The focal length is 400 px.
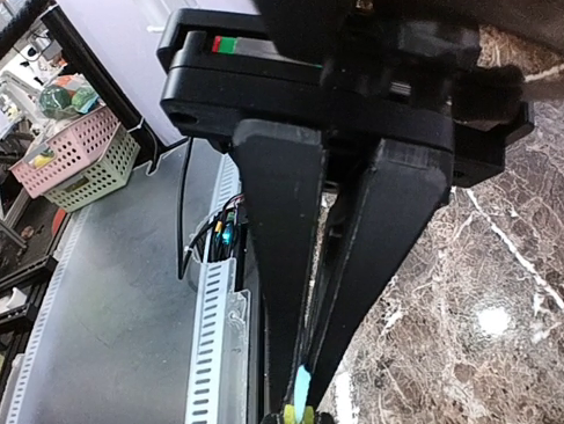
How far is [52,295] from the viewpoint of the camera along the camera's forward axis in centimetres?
61.0

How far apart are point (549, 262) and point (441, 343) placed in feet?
0.39

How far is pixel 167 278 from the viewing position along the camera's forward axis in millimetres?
491

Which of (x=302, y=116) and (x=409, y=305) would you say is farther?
(x=409, y=305)

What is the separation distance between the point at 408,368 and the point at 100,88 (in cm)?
67.6

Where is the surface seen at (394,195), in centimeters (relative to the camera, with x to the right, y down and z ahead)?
(2.5, -0.4, 8.5)

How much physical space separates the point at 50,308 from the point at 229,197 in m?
0.37

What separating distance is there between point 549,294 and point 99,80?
0.74 m

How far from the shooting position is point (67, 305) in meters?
0.57

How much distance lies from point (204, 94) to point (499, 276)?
302 millimetres

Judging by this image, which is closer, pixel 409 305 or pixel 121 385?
pixel 409 305

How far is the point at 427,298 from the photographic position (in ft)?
1.04

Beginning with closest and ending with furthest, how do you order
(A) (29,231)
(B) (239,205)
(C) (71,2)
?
(B) (239,205) → (C) (71,2) → (A) (29,231)

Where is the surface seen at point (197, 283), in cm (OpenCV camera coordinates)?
(-10.1, 8.4, 46.0)

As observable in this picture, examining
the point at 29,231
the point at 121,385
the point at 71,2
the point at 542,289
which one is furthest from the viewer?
the point at 29,231

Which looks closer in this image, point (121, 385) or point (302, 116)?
point (302, 116)

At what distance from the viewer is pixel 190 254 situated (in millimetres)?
496

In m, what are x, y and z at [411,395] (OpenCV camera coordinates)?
(0.098, 0.139, 0.268)

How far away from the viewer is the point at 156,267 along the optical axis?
1.699ft

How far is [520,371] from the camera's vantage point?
238 millimetres

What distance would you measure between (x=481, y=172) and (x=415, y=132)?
0.05 metres

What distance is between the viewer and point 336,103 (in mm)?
85

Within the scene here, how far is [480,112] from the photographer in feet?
0.31
